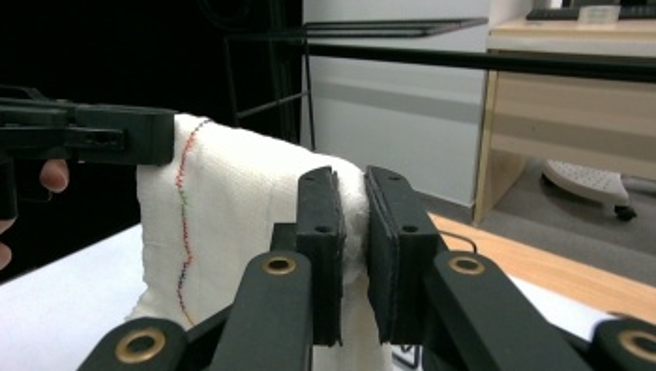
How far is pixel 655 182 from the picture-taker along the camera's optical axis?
182.6cm

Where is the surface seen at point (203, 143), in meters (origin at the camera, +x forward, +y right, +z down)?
(0.173, -0.054, -0.018)

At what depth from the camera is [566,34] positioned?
1.18 meters

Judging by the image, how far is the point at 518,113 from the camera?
4.588ft

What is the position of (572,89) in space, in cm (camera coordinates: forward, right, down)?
(126.7, 75.4, -29.9)

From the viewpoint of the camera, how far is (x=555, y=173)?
175.0cm

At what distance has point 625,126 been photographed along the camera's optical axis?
1.22 metres

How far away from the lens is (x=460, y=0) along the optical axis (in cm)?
131.7

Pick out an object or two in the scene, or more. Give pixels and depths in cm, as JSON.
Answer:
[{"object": "wooden desk", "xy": [602, 109], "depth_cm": 123.9}]

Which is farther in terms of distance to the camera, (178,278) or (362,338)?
(178,278)

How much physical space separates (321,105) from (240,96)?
1.288 ft

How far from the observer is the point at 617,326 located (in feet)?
0.18

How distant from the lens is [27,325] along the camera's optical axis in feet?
1.35

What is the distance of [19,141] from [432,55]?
1.13m

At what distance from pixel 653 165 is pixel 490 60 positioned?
616 millimetres

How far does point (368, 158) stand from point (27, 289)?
4.926 feet

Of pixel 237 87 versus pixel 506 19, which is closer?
pixel 506 19

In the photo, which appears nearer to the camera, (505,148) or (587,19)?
(587,19)
